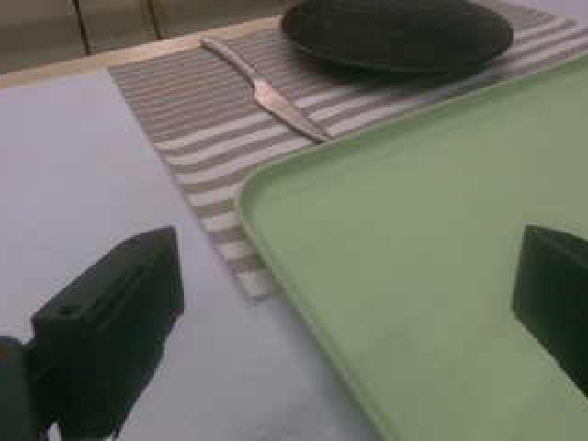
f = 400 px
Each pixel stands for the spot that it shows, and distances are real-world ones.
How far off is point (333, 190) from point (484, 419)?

Approximately 13.3cm.

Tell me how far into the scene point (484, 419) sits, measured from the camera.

Approximately 14.0cm.

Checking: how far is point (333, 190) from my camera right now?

Approximately 22.7cm.

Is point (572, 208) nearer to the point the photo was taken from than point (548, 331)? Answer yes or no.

No.

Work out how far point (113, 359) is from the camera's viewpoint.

Approximately 6.7cm.

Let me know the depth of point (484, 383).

Approximately 14.9cm.

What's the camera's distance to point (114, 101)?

Approximately 32.0cm.

